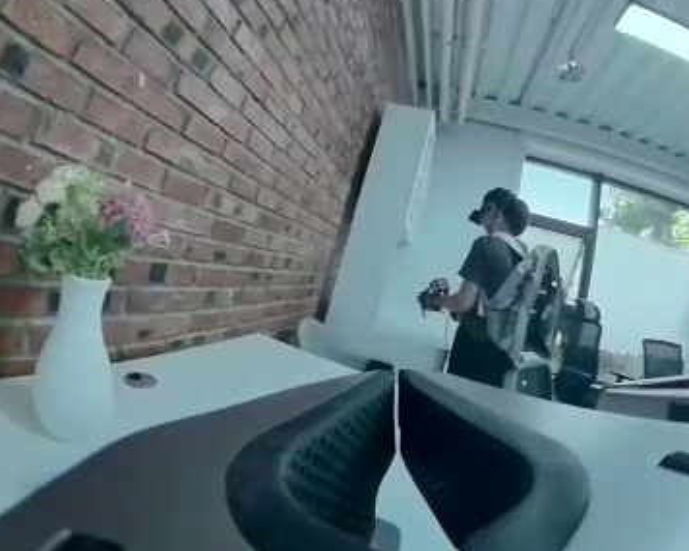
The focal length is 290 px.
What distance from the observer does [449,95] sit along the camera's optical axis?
211.1cm

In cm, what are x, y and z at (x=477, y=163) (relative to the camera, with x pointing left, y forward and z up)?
(-134.0, 262.3, 113.8)

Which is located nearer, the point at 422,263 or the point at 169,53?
the point at 169,53

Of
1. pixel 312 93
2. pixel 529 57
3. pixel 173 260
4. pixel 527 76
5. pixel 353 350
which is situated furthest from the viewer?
pixel 527 76

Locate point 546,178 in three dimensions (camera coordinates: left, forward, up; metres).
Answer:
(-2.175, 2.565, 1.012)

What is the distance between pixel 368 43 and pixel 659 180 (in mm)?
3471

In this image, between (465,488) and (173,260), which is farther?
(173,260)

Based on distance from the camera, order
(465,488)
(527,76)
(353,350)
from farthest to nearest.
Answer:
(527,76) > (353,350) > (465,488)

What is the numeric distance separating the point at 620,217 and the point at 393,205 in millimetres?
2971

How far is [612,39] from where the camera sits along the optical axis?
113.4 centimetres

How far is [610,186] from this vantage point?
2.38 meters

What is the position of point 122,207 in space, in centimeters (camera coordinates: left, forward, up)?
(25.9, 30.1, 6.9)

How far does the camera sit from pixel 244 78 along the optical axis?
0.59 meters

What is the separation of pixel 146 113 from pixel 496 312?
1.18 meters

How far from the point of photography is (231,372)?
0.65m

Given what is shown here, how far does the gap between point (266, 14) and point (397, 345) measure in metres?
1.36

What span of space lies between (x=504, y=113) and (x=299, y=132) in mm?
2638

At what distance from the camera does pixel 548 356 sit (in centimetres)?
101.7

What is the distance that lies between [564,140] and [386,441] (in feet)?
11.22

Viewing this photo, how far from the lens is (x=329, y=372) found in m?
0.81

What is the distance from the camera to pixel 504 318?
1005mm

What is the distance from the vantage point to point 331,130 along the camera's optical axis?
1.10 meters

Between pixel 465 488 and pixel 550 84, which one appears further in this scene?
pixel 550 84
